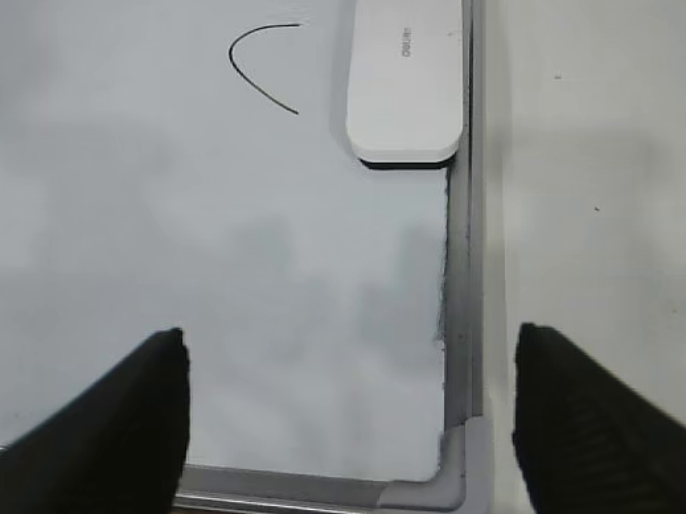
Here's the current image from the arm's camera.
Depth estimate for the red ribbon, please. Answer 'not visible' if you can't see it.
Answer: not visible
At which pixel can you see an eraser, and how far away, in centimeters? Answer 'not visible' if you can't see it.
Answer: [409, 66], 34.3 cm
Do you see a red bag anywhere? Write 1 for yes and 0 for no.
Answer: 0
